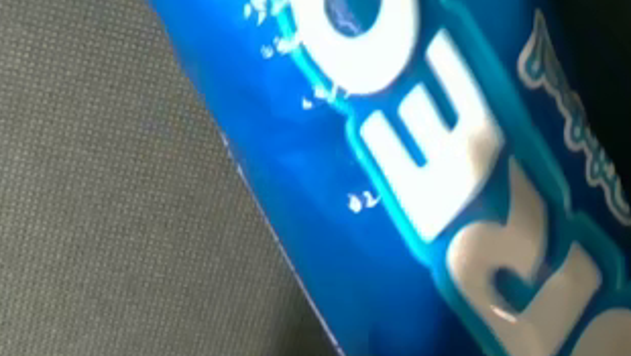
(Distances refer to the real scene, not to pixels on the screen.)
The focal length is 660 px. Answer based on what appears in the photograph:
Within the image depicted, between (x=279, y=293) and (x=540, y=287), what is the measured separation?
49 millimetres

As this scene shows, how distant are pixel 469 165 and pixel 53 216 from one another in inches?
2.60

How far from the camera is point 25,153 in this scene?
102mm

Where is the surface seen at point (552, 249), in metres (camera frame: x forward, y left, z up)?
(0.079, -0.029, -0.009)

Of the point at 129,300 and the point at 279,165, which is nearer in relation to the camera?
the point at 279,165

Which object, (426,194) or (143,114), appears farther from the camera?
(143,114)

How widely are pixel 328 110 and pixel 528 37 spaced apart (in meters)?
0.025

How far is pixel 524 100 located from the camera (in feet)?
0.254

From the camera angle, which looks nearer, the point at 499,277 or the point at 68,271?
the point at 499,277

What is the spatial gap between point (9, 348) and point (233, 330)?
0.118 ft

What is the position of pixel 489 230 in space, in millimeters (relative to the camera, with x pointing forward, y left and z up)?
(77, -20, -6)

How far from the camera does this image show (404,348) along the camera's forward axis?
83 millimetres

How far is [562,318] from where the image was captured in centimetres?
8.0

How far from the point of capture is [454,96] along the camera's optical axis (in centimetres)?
7.5

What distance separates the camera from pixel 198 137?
107 millimetres

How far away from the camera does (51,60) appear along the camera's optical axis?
10.1 cm

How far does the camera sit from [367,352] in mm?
87

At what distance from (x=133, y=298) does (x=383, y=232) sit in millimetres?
51

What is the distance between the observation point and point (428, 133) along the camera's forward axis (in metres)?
0.075

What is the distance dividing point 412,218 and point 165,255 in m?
0.049

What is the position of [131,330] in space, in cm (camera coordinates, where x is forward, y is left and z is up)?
(11.0, 3.1, -2.6)
